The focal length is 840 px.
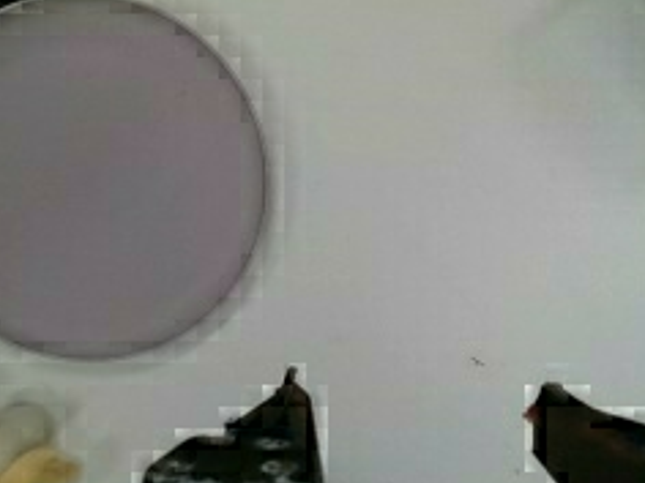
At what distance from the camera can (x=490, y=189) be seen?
60.0cm

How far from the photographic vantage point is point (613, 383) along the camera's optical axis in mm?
605

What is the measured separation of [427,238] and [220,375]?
17.2 cm

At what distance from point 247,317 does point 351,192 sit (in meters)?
0.113

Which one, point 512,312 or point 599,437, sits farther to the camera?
point 512,312

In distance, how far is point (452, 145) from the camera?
1.961 feet

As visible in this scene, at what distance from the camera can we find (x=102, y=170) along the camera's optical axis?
0.553 metres

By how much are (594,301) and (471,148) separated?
0.452 ft

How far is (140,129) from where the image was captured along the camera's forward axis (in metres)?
0.559

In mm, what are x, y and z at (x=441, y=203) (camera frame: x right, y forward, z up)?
(82, 595, 26)

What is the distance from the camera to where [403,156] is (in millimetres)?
593

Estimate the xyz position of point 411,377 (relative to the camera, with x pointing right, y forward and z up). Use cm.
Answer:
(6.1, 58.7, -9.5)

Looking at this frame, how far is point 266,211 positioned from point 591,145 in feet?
0.767

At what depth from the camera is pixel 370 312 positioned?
0.585 metres

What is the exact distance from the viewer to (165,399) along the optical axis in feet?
1.854

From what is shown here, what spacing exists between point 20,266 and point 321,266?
201mm

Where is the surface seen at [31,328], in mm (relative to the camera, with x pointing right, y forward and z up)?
(-191, 542, -57)

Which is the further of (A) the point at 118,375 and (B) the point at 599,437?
(A) the point at 118,375

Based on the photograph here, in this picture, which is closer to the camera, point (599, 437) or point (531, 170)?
point (599, 437)

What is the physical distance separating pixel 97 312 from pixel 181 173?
109 mm

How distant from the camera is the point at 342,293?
58.3cm
